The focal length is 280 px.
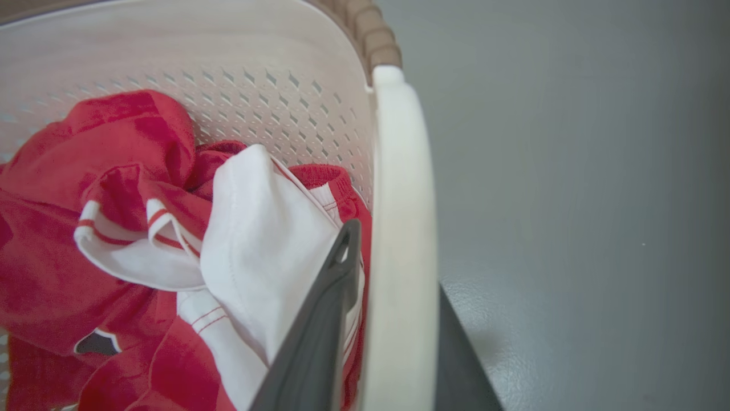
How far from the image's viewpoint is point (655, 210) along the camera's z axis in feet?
0.568

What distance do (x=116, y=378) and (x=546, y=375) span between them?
0.942 feet

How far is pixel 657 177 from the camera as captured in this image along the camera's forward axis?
0.176 metres

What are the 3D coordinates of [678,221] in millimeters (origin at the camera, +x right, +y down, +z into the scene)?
(200, 10, 168)

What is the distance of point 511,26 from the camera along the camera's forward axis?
0.218m

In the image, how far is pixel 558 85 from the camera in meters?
0.202

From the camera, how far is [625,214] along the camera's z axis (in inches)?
6.97

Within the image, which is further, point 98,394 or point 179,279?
point 98,394

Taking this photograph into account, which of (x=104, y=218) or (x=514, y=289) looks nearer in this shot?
(x=104, y=218)

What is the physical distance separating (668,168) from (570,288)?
0.104m

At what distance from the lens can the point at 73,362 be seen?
195 mm

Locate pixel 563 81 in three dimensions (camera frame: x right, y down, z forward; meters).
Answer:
(0.147, -0.091, 0.201)

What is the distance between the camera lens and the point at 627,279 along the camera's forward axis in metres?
0.170

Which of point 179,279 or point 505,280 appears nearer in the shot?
point 179,279

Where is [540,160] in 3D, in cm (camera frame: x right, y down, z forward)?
(12.4, -3.2, 19.5)

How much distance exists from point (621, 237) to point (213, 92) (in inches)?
10.92

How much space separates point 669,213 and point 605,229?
1.60 inches

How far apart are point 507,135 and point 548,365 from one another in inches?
6.12

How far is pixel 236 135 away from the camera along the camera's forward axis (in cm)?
19.5

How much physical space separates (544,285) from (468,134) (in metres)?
0.115

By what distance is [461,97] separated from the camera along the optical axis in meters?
0.214
